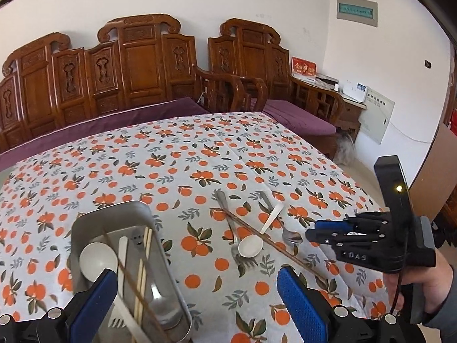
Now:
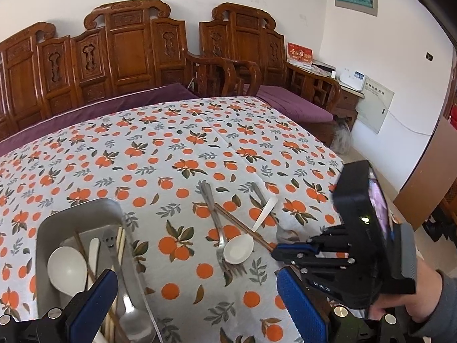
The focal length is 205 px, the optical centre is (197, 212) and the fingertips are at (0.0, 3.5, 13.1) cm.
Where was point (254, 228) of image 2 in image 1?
[263, 230]
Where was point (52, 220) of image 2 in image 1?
[84, 219]
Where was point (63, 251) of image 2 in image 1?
[94, 247]
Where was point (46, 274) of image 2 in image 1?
[78, 266]
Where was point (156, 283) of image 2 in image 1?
[180, 274]
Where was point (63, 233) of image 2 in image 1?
[94, 231]
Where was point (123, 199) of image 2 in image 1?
[148, 203]
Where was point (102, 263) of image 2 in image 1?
[131, 258]
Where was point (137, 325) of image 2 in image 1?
[164, 310]
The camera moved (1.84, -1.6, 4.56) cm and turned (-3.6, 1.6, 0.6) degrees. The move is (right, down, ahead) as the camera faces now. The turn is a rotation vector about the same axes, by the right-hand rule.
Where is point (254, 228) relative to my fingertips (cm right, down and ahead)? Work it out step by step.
Same point in image 1: (263, 230)
Lens distortion: small
Without the rotation = (263, 230) rotated by (3.6, -1.6, -0.6) degrees = (257, 216)
Parallax in y = 216 − 228 = -12 px
Pixels from centre = 216 − 212 = 4 px
Depth = (focal length × move down − pixels from centre × move ahead) / parallax = (205 × (-1.6) − 4 × 4.56) / (-12) = (-328 − 18.24) / (-12) = -346.24 / (-12) = 28.9 cm
Right of the camera = (x − centre x) × depth / focal length = (254 − 197) × 28.9 / 205 = 8.0 cm
Down from the camera = (y − centre y) × depth / focal length = (228 − 212) × 28.9 / 205 = 2.3 cm
From the fingertips = (right, down, depth) − fingertips = (8.0, 2.3, 28.9) − (0.0, 3.5, 13.1) = (8.0, -1.2, 15.8) cm
Between the fingers? no
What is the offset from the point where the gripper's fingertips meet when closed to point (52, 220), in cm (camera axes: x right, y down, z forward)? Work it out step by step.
Same point in image 1: (84, 219)
Lens distortion: too large to triangulate
Depth ≈ 22.5 cm
Right of the camera ≈ -19.6 cm
Down from the camera ≈ 1.0 cm
From the fingertips = (right, down, depth) − fingertips = (-19.6, 1.0, 22.5) − (0.0, 3.5, 13.1) = (-19.6, -2.5, 9.4) cm
Between the fingers? no
